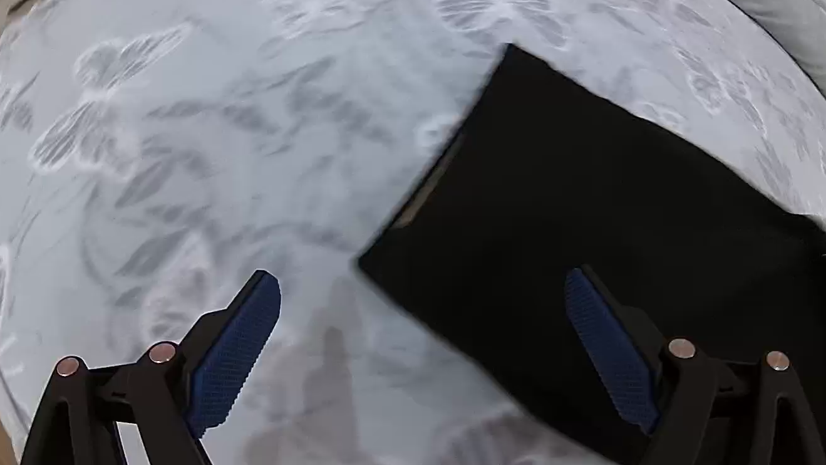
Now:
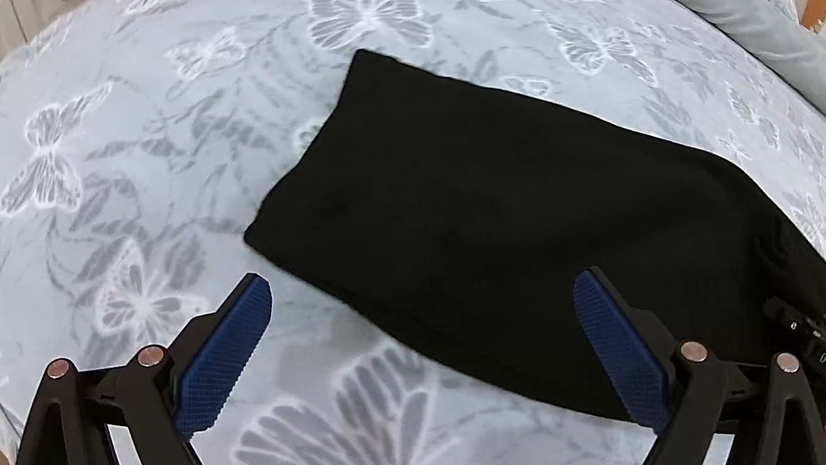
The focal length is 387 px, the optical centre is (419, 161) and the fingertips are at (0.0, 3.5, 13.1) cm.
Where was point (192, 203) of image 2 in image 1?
[284, 201]
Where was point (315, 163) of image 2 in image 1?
[452, 177]
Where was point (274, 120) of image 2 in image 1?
[395, 108]
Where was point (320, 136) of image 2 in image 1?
[458, 141]
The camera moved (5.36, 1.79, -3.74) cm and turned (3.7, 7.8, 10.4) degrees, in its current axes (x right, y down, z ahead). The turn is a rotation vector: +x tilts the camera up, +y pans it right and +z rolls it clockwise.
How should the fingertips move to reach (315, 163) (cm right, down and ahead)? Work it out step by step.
Match in image 1: (452, 177)
Lens distortion: small
With the camera's turn undone = (452, 177) rotated by (-3.7, -7.8, -10.4) degrees = (404, 200)
Disparity in x = 404 − 315 = 89 px
Pixels from centre = 404 − 419 = -15 px
Depth = (focal length × move right − pixels from centre × move ahead) ÷ disparity = (387 × 5.36 − (-15) × (-3.74)) ÷ 89 = (2074.32 − 56.1) ÷ 89 = 2018.22 ÷ 89 = 22.7 cm
Right of the camera = (x − centre x) × depth ÷ focal length = (315 − 419) × 22.7 ÷ 387 = -6.1 cm
Down from the camera = (y − centre y) × depth ÷ focal length = (163 − 161) × 22.7 ÷ 387 = 0.1 cm
Offset = (right, down, depth) − fingertips = (-6.1, 0.1, 22.7) − (0.0, 3.5, 13.1) = (-6.1, -3.4, 9.6) cm
Is that point where the fingertips would close? no
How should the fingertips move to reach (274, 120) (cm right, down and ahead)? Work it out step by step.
Match in image 1: (395, 108)
Lens distortion: too large to triangulate
Depth ≈ 25.4 cm
Right of the camera ≈ -10.0 cm
Down from the camera ≈ -2.9 cm
Offset = (right, down, depth) − fingertips = (-10.0, -2.9, 25.4) − (0.0, 3.5, 13.1) = (-10.0, -6.4, 12.3) cm
Is that point where the fingertips would close? no
